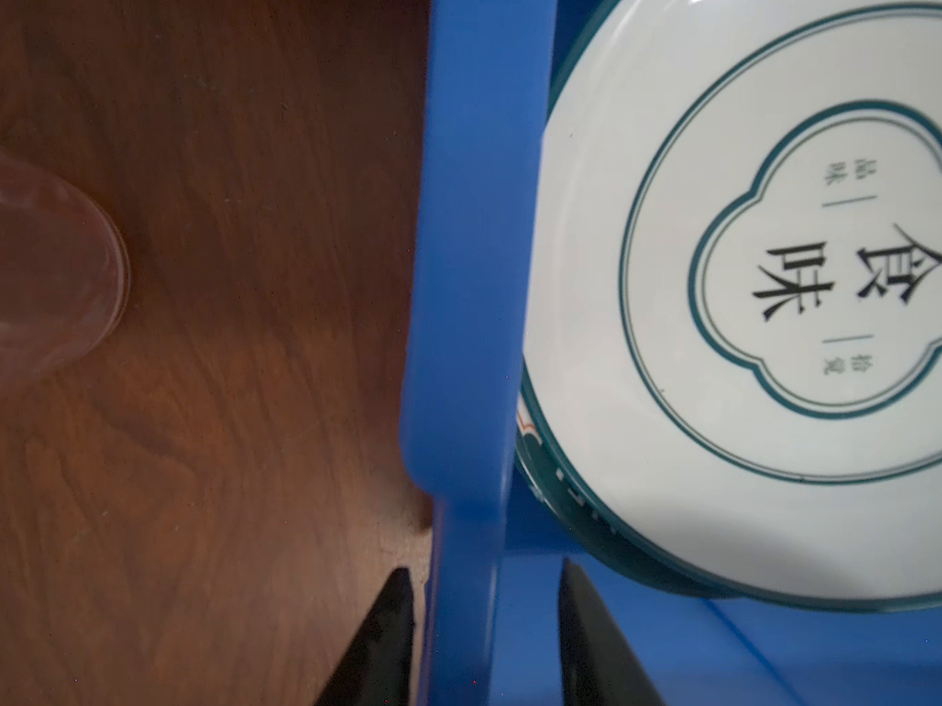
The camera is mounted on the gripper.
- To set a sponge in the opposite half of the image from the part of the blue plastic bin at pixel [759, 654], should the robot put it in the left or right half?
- Left.
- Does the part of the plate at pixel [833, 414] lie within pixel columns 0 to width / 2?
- No.
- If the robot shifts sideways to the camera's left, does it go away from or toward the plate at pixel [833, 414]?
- Away from.
